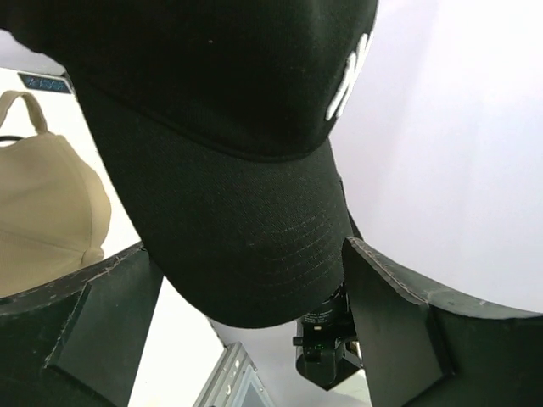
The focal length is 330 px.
The adjustable strap at (x=36, y=116) sits toward which compass direction, west or east, if this photo was taken with the camera level and looking south? Format: JSON
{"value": "east"}
A laser rangefinder at the camera fires one pulse that strikes both the tan cap at (x=55, y=207) and the black hat at (x=212, y=101). Does the reflection off the tan cap at (x=55, y=207) come back earlier? Format: JSON
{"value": "no"}
As the camera sees it, on which side, left or right, is the black hat at (x=212, y=101) free to be touched without a sideways swipe also catching the adjustable strap at (x=36, y=116)? Format: JSON
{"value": "right"}
Which way, right or left in the image, would the tan cap at (x=55, y=207) be shoved if the black hat at (x=212, y=101) were pushed straight into it? Format: JSON
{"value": "left"}
Scanning the photo bottom row first and moving up, which gets encountered earlier, the adjustable strap at (x=36, y=116) or the tan cap at (x=55, y=207)? Format: JSON
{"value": "the tan cap"}
Assuming grippers parked at each side edge of the image and the closer one picks things up, will the left gripper pick up the tan cap at (x=55, y=207)? Format: JSON
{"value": "yes"}
